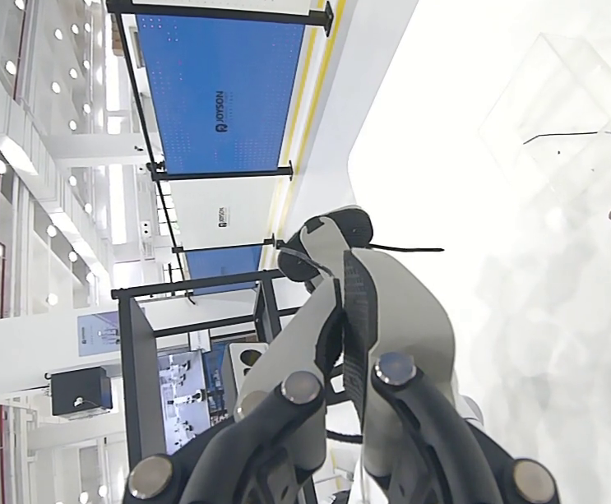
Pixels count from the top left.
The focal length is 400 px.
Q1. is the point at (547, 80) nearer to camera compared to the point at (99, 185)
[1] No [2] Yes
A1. 2

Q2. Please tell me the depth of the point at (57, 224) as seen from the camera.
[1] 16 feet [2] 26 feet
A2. 1

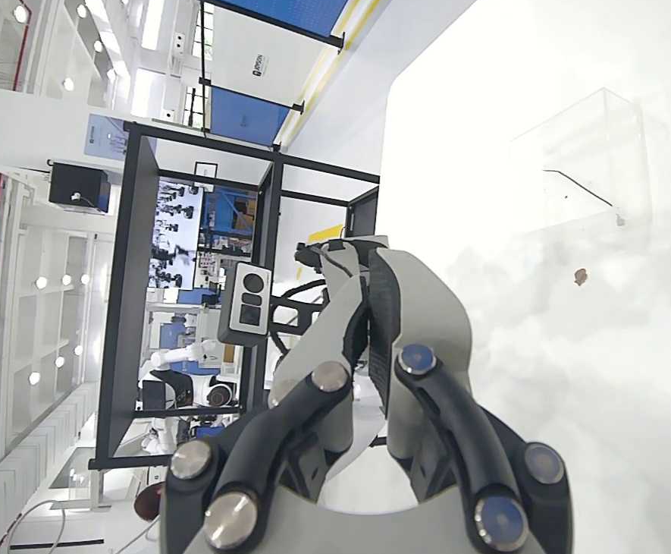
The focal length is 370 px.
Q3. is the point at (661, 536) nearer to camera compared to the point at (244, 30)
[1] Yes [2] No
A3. 1

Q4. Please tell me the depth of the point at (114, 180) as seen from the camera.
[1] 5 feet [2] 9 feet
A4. 2

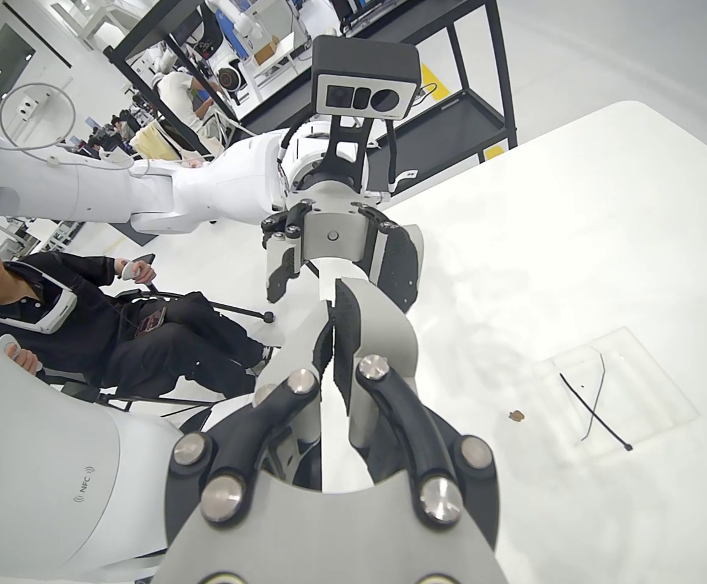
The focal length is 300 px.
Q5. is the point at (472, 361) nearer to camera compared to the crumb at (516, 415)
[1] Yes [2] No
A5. 2

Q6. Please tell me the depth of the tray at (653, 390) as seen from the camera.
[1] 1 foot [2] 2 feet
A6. 1

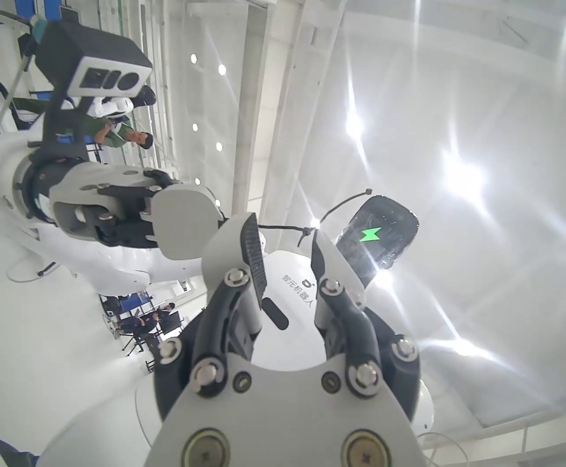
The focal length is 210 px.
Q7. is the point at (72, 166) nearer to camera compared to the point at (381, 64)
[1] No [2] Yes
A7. 2

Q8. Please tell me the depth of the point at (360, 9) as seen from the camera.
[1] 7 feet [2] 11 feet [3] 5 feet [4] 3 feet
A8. 2

